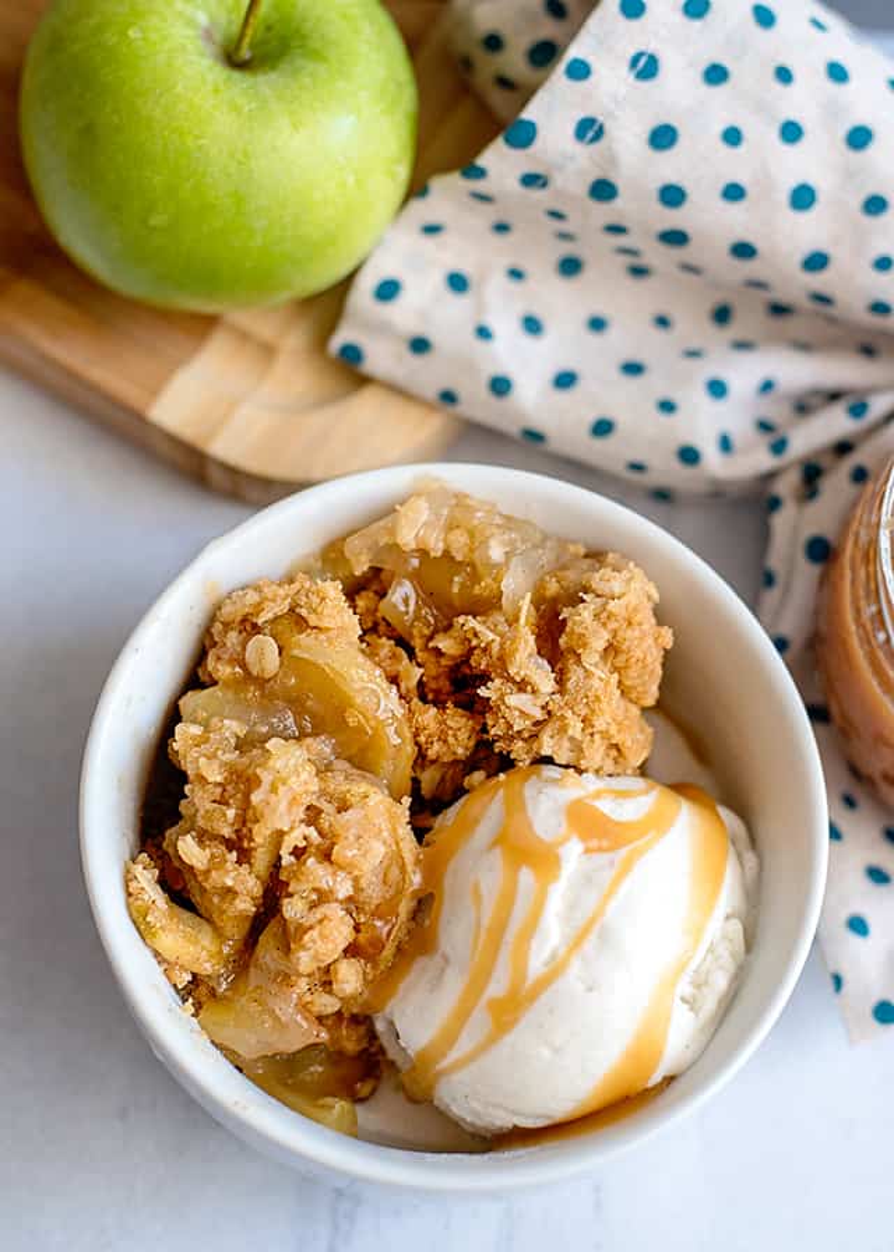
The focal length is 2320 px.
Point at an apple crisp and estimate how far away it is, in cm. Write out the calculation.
Location: (372, 763)
Opposite edges: (193, 1009), (539, 534)
Apparent size = sqrt((539 - 193)**2 + (1009 - 534)**2) = 588 px
Real size ~ 9.7 cm
Depth = focal length * real size / apparent size = 2320 * 9.7 / 588 = 38.3 cm
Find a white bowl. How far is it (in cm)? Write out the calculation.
Location: (696, 689)
Opposite edges: (81, 834), (819, 773)
Apparent size = sqrt((819 - 81)**2 + (834 - 773)**2) = 741 px
Real size ~ 12.3 cm
Depth = focal length * real size / apparent size = 2320 * 12.3 / 741 = 38.5 cm
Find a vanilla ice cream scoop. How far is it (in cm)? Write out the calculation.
Location: (566, 945)
Opposite edges: (409, 1093), (711, 802)
Apparent size = sqrt((711 - 409)**2 + (1093 - 802)**2) = 419 px
Real size ~ 6.7 cm
Depth = focal length * real size / apparent size = 2320 * 6.7 / 419 = 37.1 cm
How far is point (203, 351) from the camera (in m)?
0.452
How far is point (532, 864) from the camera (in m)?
0.371
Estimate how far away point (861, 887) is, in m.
0.428
